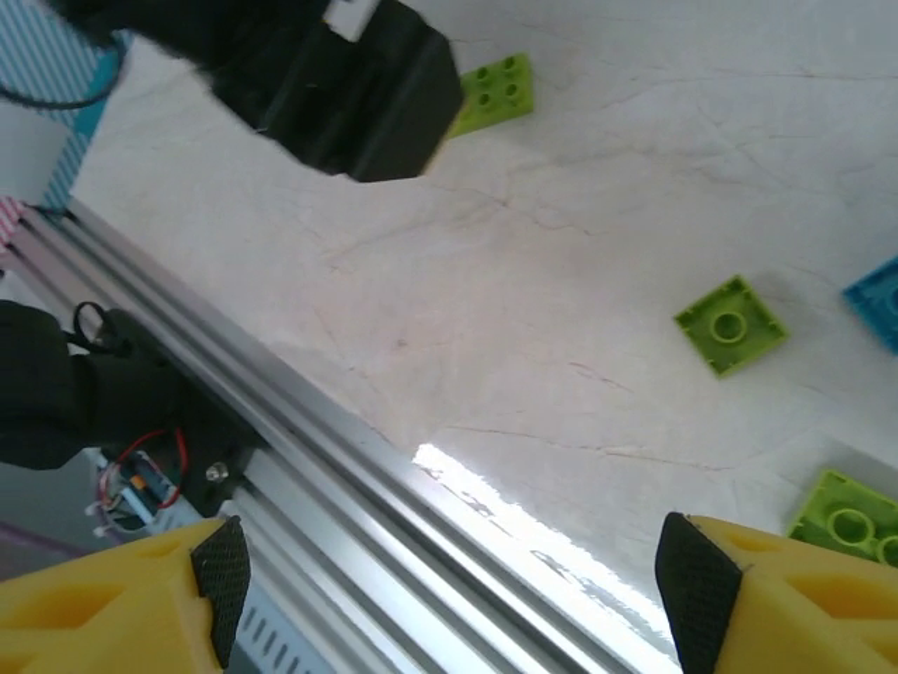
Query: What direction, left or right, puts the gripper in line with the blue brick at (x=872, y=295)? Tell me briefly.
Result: Should be right.
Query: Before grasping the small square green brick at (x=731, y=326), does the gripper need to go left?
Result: no
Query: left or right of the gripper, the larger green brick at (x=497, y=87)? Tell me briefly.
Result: Hmm, right.
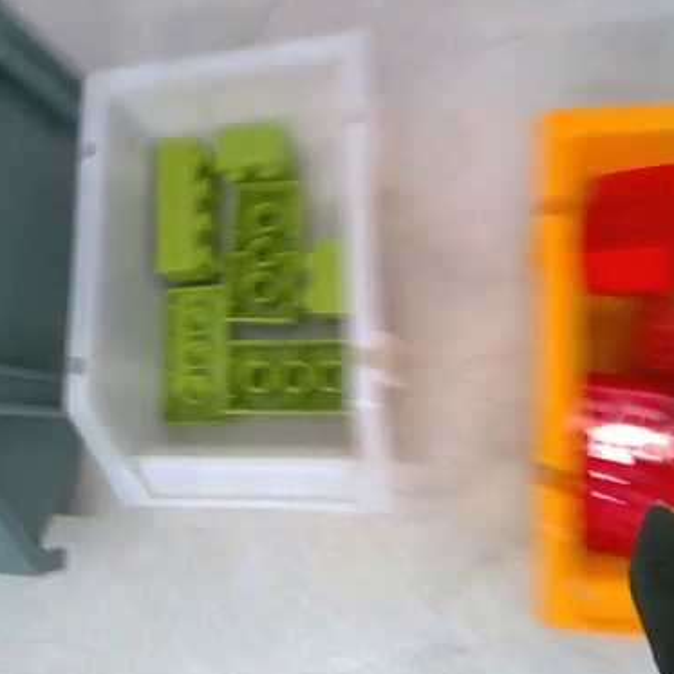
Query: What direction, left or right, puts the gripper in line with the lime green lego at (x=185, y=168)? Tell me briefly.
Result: Should be left.
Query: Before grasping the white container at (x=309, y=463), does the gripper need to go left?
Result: no
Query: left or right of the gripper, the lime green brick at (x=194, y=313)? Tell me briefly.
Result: Hmm, left.
